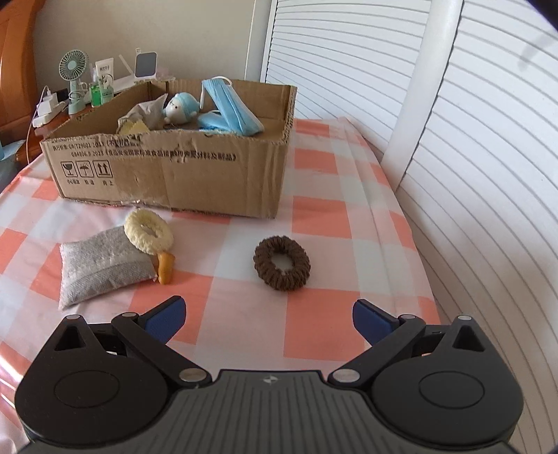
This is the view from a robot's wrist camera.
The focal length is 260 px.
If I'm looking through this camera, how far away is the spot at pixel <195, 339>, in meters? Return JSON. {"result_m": 0.155}
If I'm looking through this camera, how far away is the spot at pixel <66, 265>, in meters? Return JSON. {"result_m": 0.167}
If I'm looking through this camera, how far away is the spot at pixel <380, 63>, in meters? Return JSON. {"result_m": 0.355}
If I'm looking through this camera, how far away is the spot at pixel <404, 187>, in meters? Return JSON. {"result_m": 0.341}
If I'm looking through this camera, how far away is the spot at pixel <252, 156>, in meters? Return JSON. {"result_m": 0.184}
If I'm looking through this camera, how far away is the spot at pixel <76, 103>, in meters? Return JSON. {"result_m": 0.553}
